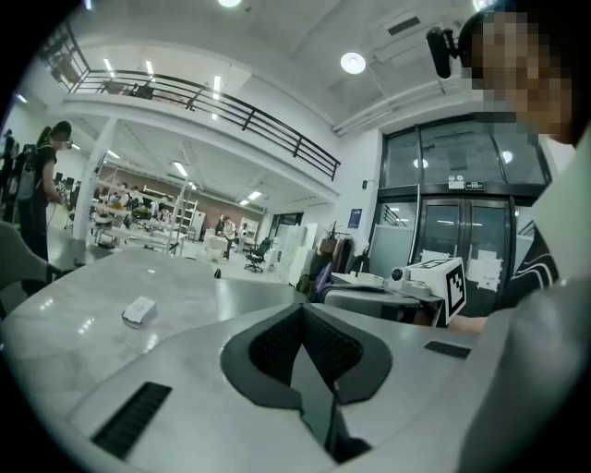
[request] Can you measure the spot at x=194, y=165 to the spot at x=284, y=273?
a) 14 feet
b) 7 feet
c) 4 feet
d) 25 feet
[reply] a) 14 feet
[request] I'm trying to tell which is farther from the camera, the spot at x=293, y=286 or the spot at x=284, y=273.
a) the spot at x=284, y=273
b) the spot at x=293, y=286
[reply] a) the spot at x=284, y=273
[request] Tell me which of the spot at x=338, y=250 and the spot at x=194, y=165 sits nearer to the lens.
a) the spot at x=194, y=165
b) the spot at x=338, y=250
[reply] b) the spot at x=338, y=250
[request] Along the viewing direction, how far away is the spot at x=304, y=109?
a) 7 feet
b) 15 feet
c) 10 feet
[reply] c) 10 feet
